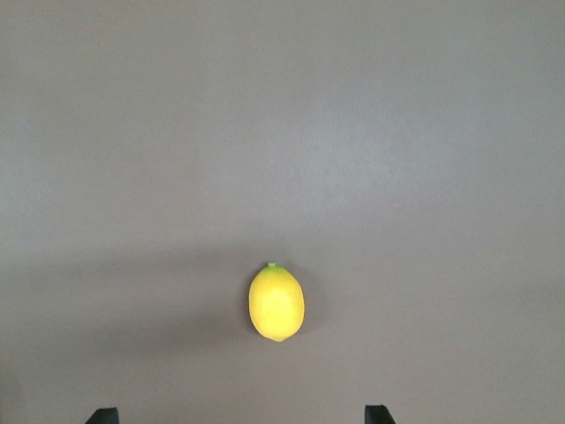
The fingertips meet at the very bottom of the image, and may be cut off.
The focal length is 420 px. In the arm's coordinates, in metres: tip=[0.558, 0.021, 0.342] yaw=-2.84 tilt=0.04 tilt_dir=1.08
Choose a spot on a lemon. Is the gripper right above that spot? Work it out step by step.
Lemon: pixel (276, 299)
Going straight down, the gripper lands at: (265, 275)
Gap right in the picture ≈ 0.012 m
Gap up in the picture ≈ -0.025 m
Picture right, in the arm's axes = (cos(yaw), sin(yaw)) = (cos(-2.84), sin(-2.84)) = (-0.955, -0.297)
Picture up, in the arm's axes = (-sin(yaw), cos(yaw)) = (0.297, -0.955)
Move = gap right × picture right + gap up × picture up = 0.012 × (-0.955, -0.297) + (-0.025) × (0.297, -0.955) = (-0.019, 0.020) m
Target = tip + move = (0.558, 0.021) + (-0.019, 0.020) = (0.539, 0.041) m
Distance to move = √((-0.019)² + 0.020²) = 0.028 m
Lined up (within 0.02 m)? 0.028 ≥ 0.02, so no
